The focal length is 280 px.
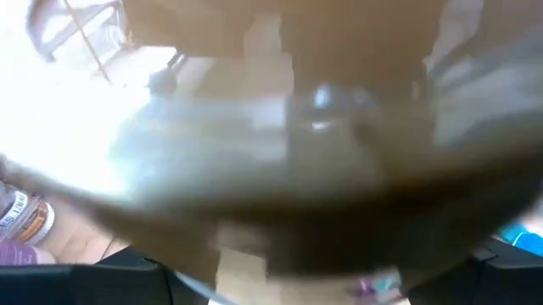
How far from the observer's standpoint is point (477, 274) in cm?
5.9

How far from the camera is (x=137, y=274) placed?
0.050 metres

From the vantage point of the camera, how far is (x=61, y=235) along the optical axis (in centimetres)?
22.3

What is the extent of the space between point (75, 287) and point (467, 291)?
7.6 centimetres

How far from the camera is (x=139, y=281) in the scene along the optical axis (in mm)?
50

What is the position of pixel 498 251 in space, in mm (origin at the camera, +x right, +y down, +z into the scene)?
(51, 22, 61)

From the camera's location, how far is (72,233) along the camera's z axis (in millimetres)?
223

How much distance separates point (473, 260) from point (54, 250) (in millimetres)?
275

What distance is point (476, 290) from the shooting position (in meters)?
0.059

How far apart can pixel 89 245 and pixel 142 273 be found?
211mm

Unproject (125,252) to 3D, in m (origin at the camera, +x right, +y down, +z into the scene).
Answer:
(-0.035, 0.023, 0.065)

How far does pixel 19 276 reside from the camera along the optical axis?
1.39 inches

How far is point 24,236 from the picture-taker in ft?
0.692

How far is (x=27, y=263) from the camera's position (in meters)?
0.188

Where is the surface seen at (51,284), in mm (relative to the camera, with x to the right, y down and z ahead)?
(-29, 17, 35)

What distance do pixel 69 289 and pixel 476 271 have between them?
0.245 ft
